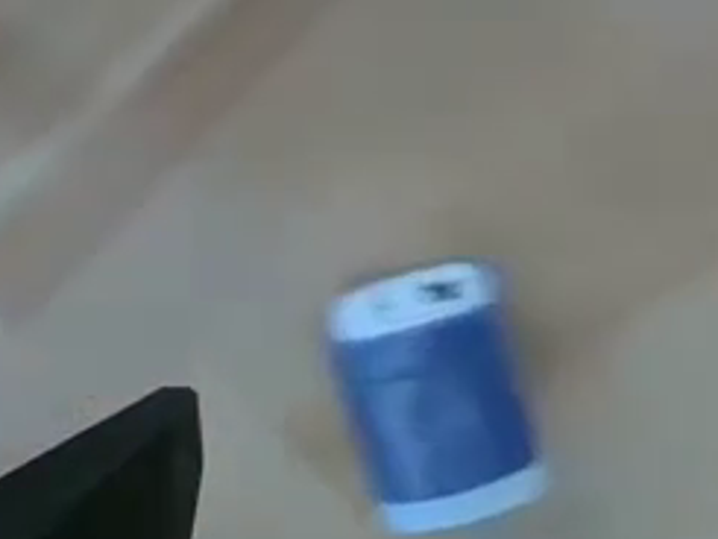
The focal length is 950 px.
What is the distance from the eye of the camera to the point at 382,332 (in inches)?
6.16

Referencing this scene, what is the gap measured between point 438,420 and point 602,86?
0.222 ft

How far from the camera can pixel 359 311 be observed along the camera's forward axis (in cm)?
16.1

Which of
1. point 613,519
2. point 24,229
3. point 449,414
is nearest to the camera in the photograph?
point 449,414

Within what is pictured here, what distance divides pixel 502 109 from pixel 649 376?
0.063m

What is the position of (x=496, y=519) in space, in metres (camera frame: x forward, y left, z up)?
(0.201, -0.029, -0.053)

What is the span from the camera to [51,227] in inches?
7.09

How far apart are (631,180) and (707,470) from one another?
0.066 metres

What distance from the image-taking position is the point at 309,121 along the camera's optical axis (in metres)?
0.174

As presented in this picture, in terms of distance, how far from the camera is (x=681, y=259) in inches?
7.17

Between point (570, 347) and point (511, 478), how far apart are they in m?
0.037

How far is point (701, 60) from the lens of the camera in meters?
0.170

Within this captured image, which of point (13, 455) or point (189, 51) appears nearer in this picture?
point (189, 51)

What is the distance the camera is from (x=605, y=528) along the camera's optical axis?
0.663 ft

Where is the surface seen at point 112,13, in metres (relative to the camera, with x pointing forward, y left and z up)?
(0.168, 0.043, 0.045)

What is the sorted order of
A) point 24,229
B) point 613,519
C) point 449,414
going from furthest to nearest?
point 613,519 > point 24,229 > point 449,414

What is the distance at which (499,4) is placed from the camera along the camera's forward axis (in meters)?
0.167

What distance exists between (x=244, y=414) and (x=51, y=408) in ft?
0.127

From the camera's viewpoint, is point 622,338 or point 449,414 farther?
point 622,338

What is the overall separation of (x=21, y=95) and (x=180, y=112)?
2.8 cm

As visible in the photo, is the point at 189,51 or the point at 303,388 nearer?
the point at 189,51

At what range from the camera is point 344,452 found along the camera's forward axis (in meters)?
0.196

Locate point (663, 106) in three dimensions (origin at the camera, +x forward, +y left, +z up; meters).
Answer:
(0.173, -0.056, 0.030)
